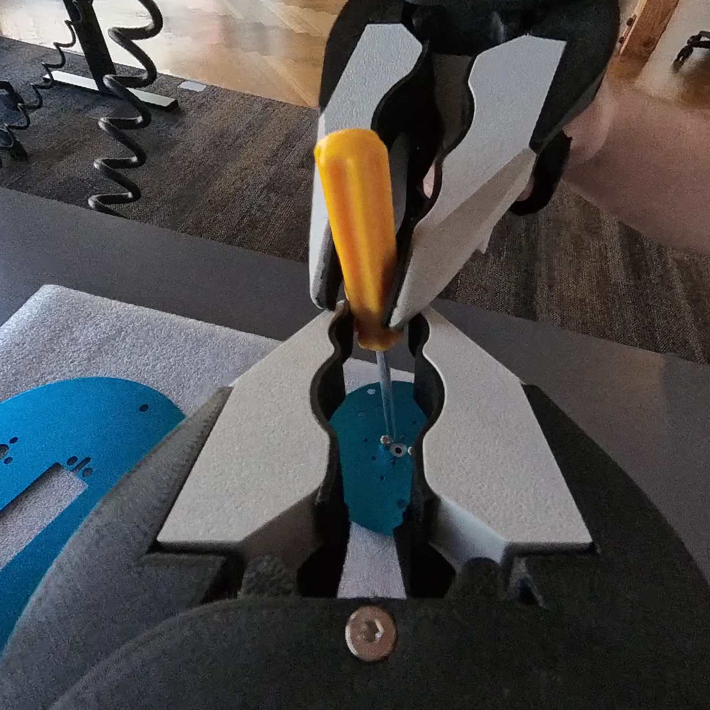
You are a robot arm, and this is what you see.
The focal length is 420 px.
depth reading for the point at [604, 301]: 128.5 cm
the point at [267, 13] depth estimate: 260.8 cm
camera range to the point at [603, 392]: 23.9 cm
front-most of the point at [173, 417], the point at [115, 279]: the point at [173, 417]
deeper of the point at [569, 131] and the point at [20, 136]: the point at [20, 136]
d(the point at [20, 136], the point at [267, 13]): 182.5 cm
